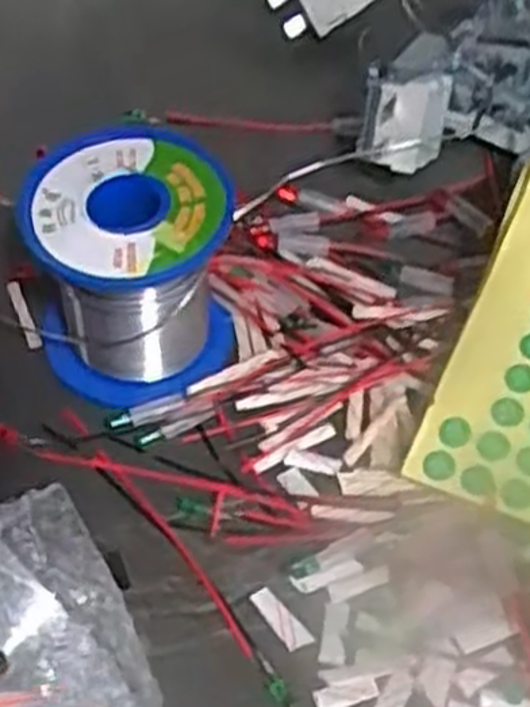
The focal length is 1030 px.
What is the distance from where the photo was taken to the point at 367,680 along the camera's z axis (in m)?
0.285

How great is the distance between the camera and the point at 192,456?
33.6 centimetres

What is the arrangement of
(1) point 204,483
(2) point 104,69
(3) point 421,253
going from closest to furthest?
1. (1) point 204,483
2. (3) point 421,253
3. (2) point 104,69

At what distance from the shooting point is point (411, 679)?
0.286 meters

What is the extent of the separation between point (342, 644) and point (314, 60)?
281 millimetres

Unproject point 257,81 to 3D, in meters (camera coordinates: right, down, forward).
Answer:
(-0.005, -0.122, 0.496)

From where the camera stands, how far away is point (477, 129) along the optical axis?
434 millimetres

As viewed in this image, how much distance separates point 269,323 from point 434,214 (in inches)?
3.24

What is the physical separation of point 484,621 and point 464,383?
3.00 inches

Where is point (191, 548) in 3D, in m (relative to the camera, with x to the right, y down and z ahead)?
(-0.023, 0.060, 0.315)

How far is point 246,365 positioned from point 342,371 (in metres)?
0.032

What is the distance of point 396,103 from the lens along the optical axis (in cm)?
39.5

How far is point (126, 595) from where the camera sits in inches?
11.68

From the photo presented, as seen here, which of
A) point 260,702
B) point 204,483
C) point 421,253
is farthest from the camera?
point 421,253

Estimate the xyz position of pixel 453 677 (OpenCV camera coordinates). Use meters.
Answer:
(0.052, 0.091, 0.287)

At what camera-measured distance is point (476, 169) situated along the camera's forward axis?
428 millimetres

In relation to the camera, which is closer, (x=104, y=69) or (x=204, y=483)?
(x=204, y=483)

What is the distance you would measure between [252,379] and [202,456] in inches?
1.33

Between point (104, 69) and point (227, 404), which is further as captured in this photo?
point (104, 69)

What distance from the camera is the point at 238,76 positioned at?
50.0cm

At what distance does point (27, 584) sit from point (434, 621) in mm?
117

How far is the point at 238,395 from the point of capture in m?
0.349

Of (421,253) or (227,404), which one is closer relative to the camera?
(227,404)
